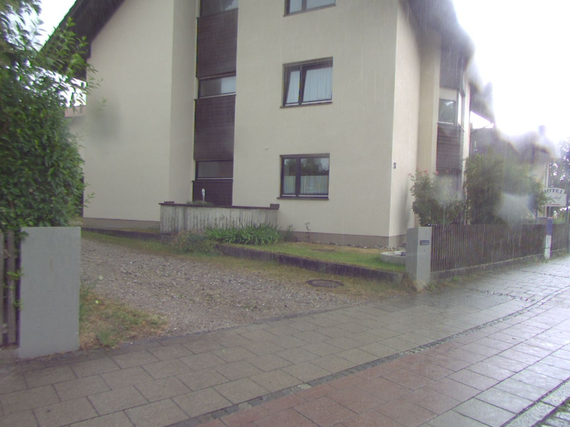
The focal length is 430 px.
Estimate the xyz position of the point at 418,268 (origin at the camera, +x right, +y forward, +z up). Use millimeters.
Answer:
(2466, 7936, -975)

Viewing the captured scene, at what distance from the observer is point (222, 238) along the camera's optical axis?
1125 cm

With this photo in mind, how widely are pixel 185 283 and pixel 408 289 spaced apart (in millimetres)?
3981

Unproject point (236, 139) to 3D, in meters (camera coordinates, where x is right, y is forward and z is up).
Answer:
(-1.72, 15.12, 2.49)

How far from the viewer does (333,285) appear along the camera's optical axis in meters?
7.65

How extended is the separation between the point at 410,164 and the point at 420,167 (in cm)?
134

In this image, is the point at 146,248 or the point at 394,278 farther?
the point at 146,248

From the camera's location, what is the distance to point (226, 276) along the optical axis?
816 centimetres

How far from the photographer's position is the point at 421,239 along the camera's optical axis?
792 centimetres

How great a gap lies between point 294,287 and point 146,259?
394 centimetres

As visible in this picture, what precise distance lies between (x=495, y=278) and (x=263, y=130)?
339 inches

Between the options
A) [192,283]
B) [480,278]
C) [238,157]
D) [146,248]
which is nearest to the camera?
[192,283]

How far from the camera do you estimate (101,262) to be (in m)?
8.91

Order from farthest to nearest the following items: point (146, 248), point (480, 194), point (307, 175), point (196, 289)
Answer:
1. point (480, 194)
2. point (307, 175)
3. point (146, 248)
4. point (196, 289)

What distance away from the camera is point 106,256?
32.4 feet

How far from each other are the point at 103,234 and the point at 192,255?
16.6 ft

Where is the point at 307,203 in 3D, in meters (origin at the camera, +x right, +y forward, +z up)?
(0.73, 13.85, 0.32)

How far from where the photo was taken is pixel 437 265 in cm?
856

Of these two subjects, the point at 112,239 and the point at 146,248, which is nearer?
the point at 146,248

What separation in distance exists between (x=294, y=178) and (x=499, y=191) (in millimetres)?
7579

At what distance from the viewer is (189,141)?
15.9 metres

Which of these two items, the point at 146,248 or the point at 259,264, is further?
the point at 146,248

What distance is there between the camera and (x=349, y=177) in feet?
43.2
